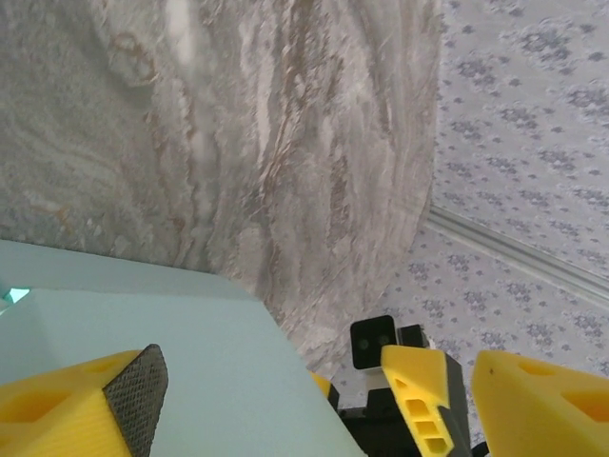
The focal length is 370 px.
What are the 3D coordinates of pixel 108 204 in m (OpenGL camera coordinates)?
(-0.089, 0.011, -0.165)

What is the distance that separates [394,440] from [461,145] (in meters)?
0.487

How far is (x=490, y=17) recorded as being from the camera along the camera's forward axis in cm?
38.9

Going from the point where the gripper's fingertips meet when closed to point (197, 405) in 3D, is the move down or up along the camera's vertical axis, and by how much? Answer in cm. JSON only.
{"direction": "down", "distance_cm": 2.9}

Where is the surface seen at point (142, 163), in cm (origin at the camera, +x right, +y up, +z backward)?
(-7.6, 3.0, -16.9)

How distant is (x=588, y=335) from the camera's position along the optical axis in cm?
69.4

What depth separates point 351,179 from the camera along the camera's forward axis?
0.372 meters

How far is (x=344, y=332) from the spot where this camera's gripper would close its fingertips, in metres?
0.567

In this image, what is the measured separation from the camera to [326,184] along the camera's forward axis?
0.332m

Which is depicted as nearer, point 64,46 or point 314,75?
point 64,46

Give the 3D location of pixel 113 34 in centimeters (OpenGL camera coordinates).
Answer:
(-7.1, 7.1, -13.5)

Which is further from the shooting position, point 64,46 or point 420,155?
point 420,155

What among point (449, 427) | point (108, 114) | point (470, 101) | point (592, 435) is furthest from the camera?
point (470, 101)

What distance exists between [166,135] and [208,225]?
6.8cm

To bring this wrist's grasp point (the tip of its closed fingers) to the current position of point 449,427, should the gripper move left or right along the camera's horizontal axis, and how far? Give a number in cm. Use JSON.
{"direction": "right", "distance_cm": 7.2}

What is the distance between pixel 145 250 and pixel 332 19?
0.181 meters

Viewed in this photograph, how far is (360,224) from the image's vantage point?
17.87 inches

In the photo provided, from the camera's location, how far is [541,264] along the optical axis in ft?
2.454

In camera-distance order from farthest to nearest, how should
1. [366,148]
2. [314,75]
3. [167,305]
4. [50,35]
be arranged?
1. [366,148]
2. [314,75]
3. [167,305]
4. [50,35]

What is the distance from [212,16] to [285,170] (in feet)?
0.395

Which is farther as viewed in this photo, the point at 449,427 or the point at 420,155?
the point at 420,155

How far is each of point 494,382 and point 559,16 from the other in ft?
1.342

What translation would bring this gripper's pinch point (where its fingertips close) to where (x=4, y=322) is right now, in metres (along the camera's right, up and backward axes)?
(-0.085, 0.009, -0.008)

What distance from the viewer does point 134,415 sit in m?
0.080

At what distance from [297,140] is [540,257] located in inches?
27.17

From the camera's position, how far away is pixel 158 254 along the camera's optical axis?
0.203 m

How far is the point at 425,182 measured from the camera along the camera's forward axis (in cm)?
63.6
